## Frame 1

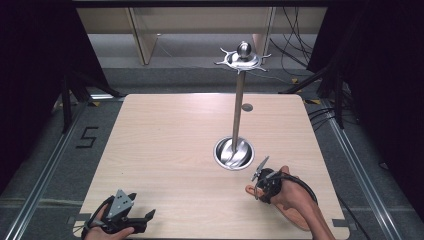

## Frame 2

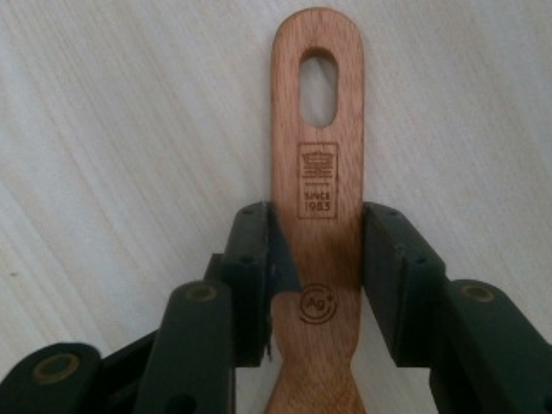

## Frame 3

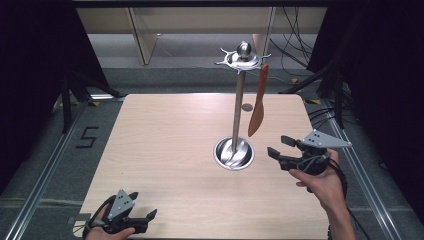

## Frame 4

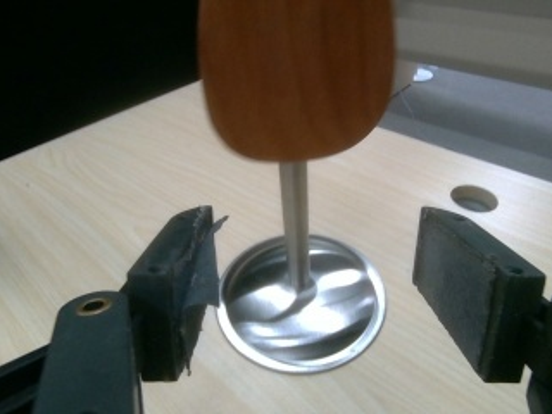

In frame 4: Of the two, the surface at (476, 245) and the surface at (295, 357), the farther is the surface at (295, 357).
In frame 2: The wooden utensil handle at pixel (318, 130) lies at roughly 8.7 cm from the camera.
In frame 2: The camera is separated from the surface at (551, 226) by 11.4 cm.
